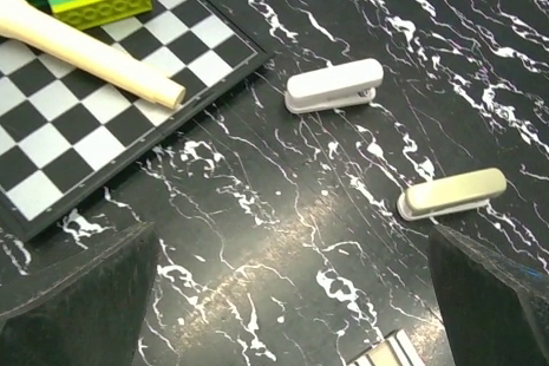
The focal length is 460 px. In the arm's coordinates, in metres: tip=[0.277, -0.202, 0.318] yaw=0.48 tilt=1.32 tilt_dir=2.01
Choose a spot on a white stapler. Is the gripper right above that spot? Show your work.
White stapler: pixel (345, 85)
Going straight down, the gripper lands at: (241, 338)
Gap right in the image ≈ 0.092 m
Gap up in the image ≈ 0.252 m
Image right, in the arm's axes = (cos(yaw), sin(yaw)) = (cos(0.48), sin(0.48)) = (0.887, 0.462)
Image up, in the arm's axes = (-sin(yaw), cos(yaw)) = (-0.462, 0.887)
Move = gap right × image right + gap up × image up = 0.092 × (0.887, 0.462) + 0.252 × (-0.462, 0.887) = (-0.035, 0.266) m
New position = tip + move = (0.277, -0.202) + (-0.035, 0.266) = (0.242, 0.064) m
Length of the move = √((-0.035)² + 0.266²) = 0.268 m
Lined up (within 0.02 m)? 0.268 ≥ 0.02, so no
